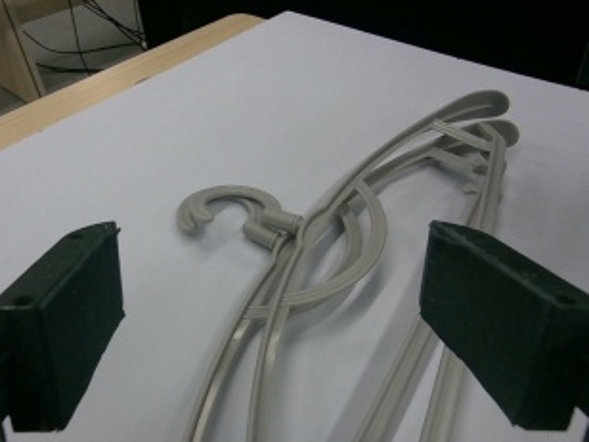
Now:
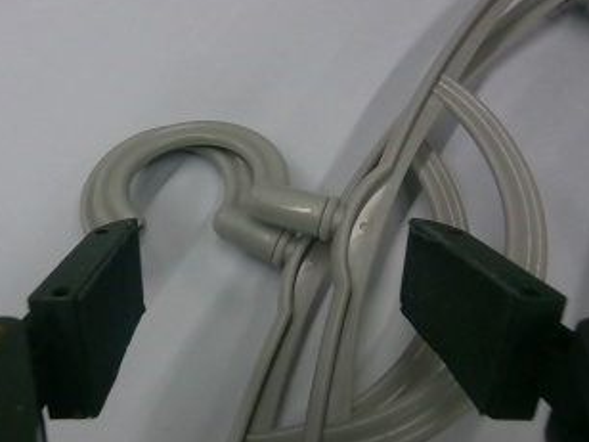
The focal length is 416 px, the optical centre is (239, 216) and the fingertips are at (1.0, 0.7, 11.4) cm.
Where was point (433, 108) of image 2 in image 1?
[350, 189]
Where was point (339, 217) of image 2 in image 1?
[300, 222]
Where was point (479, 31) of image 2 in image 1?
[378, 160]
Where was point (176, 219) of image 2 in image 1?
[222, 228]
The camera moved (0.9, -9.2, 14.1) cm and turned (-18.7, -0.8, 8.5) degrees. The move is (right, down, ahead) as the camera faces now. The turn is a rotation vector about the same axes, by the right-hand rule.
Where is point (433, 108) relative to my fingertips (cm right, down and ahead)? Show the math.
Match in image 1: (350, 189)
Lens distortion: small
With the camera's turn undone = (350, 189) rotated by (18.7, 0.8, -8.5) degrees = (350, 26)
Shift in x = 350 − 433 = -83 px
Pixels from centre = 350 − 239 = 111 px
Depth = (focal length × move right − pixels from centre × move ahead) / shift = (416 × 0.9 − 111 × 14.1) / (-83) = (374.4 − 1565.1) / (-83) = -1190.7 / (-83) = 14.3 cm
Right of the camera = (x − centre x) × depth / focal length = (433 − 239) × 14.3 / 416 = 6.7 cm
Down from the camera = (y − centre y) × depth / focal length = (108 − 216) × 14.3 / 416 = -3.7 cm
Offset = (right, down, depth) − fingertips = (6.7, -3.7, 14.3) − (1.0, 0.7, 11.4) = (5.7, -4.4, 2.9) cm
Between the fingers? no
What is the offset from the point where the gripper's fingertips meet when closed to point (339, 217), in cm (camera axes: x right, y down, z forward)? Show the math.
Match in image 1: (300, 222)
Lens distortion: small
With the camera's turn undone = (300, 222) rotated by (18.7, 0.8, -8.5) degrees = (299, 72)
Shift in y = 72 − 217 = -145 px
Pixels from centre = 72 − 216 = -144 px
Depth = (focal length × move down − pixels from centre × move ahead) / shift = (416 × (-9.2) − (-144) × 14.1) / (-145) = (-3827.2 − (-2030.4)) / (-145) = -1796.8 / (-145) = 12.4 cm
Right of the camera = (x − centre x) × depth / focal length = (339 − 239) × 12.4 / 416 = 3.0 cm
Down from the camera = (y − centre y) × depth / focal length = (217 − 216) × 12.4 / 416 = 0.0 cm
Offset = (right, down, depth) − fingertips = (3.0, 0.0, 12.4) − (1.0, 0.7, 11.4) = (2.0, -0.7, 1.0) cm
Between the fingers? maybe
